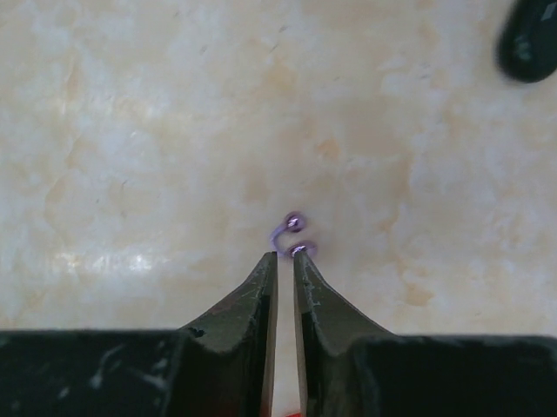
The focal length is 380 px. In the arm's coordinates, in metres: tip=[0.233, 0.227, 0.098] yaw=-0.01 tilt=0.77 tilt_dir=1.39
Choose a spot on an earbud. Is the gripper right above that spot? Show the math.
Earbud: pixel (294, 221)
Spot straight below the gripper: (267, 230)
Error right in the picture ≈ 0.016 m
Error up in the picture ≈ 0.004 m
Picture right, in the arm's axes = (cos(yaw), sin(yaw)) = (cos(-0.01), sin(-0.01)) = (1.000, -0.010)
Picture up, in the arm's axes = (-sin(yaw), cos(yaw)) = (0.010, 1.000)
Move = error right × picture right + error up × picture up = 0.016 × (1.000, -0.010) + 0.004 × (0.010, 1.000) = (0.016, 0.004) m
Goal = tip + move = (0.233, 0.227) + (0.016, 0.004) = (0.249, 0.231) m
Distance to move = √(0.016² + 0.004²) = 0.016 m
Lined up (within 0.02 m)? 0.016 < 0.02, so yes
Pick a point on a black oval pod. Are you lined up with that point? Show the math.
Black oval pod: pixel (543, 23)
Spot straight below the gripper: (267, 230)
Error right in the picture ≈ 0.150 m
Error up in the picture ≈ 0.118 m
Picture right, in the arm's axes = (cos(yaw), sin(yaw)) = (cos(-0.01), sin(-0.01)) = (1.000, -0.010)
Picture up, in the arm's axes = (-sin(yaw), cos(yaw)) = (0.010, 1.000)
Move = error right × picture right + error up × picture up = 0.150 × (1.000, -0.010) + 0.118 × (0.010, 1.000) = (0.151, 0.116) m
Goal = tip + move = (0.233, 0.227) + (0.151, 0.116) = (0.384, 0.343) m
Distance to move = √(0.151² + 0.116²) = 0.190 m
Lined up (within 0.02 m)? 0.190 ≥ 0.02, so no
